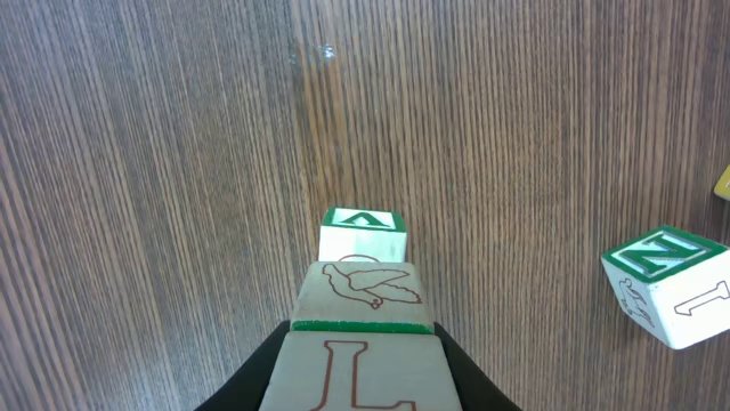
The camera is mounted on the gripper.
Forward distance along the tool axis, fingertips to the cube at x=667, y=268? 4.0 centimetres
